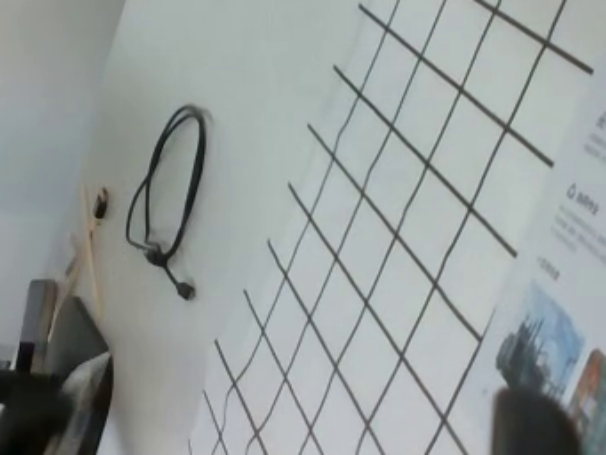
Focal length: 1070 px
greater camera distance (the spot at [2, 68], the spot at [162, 441]):
The spot at [2, 68].
the spot at [585, 121] range from camera:
16 in.
the spot at [79, 279] farther than the spot at [425, 230] by:
23 in.
the spot at [57, 368] depth value:
44 in.
